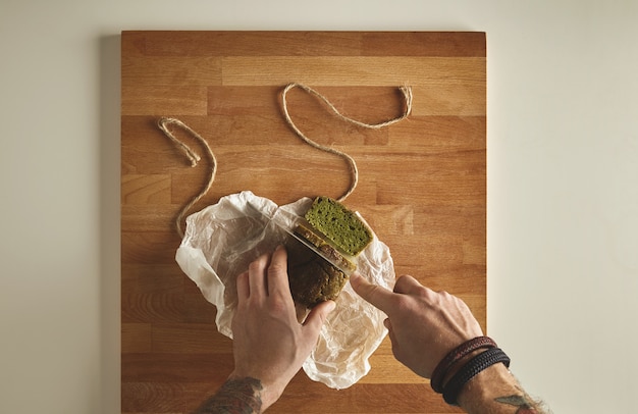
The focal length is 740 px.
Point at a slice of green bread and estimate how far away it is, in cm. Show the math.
Pixel: (338, 225)
Edges: (312, 204), (366, 246)
Span in pixels = √((366 − 312)² + (246 − 204)²) = 68 px
Real span ≈ 8.3 cm
Distance = focal length × real span ÷ span in pixels = 740 × 8.3 ÷ 68 = 90.3 cm
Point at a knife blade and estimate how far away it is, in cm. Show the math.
Pixel: (300, 238)
Edges: (247, 202), (352, 273)
Span in pixels = √((352 − 247)² + (273 − 202)²) = 127 px
Real span ≈ 16.0 cm
Distance = focal length × real span ÷ span in pixels = 740 × 16.0 ÷ 127 = 93.2 cm
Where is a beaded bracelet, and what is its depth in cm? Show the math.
Pixel: (473, 372)
Edges: (443, 396), (501, 350)
Span in pixels = √((501 − 443)² + (396 − 350)²) = 74 px
Real span ≈ 8.0 cm
Distance = focal length × real span ÷ span in pixels = 740 × 8.0 ÷ 74 = 80.0 cm
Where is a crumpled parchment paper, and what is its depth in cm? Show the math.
Pixel: (259, 236)
Edges: (190, 215), (377, 346)
Span in pixels = √((377 − 190)² + (346 − 215)²) = 228 px
Real span ≈ 28.6 cm
Distance = focal length × real span ÷ span in pixels = 740 × 28.6 ÷ 228 = 92.8 cm
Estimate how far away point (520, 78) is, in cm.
97.0
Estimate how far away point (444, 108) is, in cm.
95.1
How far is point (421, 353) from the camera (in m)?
0.826
